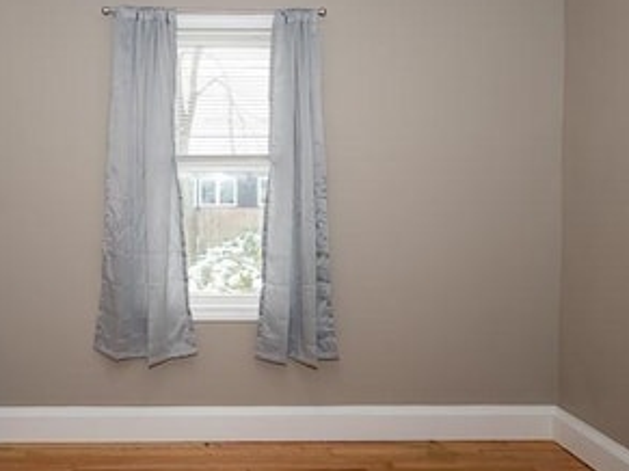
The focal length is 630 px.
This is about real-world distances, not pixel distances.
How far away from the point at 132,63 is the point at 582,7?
7.26 ft

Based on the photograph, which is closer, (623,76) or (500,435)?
(623,76)

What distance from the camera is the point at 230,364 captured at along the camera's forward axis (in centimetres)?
326

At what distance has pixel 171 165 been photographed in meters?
3.06

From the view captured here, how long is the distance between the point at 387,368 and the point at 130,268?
142cm

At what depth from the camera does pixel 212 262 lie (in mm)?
3323

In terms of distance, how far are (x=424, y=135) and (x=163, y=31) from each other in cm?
143

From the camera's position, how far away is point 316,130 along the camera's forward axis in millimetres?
3137

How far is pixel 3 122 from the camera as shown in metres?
2.93

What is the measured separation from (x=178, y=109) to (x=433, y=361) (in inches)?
73.2

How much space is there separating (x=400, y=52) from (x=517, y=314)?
4.83 ft

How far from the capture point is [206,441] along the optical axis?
322 cm

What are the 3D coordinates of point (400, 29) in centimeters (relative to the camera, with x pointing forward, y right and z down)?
(324, 42, -107)

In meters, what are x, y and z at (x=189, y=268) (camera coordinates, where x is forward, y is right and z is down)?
(3.29, -0.68, 0.17)

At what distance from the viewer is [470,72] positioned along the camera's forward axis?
331 centimetres

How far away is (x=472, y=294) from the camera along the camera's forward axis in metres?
3.40

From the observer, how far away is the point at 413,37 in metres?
3.26

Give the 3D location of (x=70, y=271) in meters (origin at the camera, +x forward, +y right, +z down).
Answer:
(3.06, -1.25, 0.18)

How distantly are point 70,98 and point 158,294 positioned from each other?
1090mm
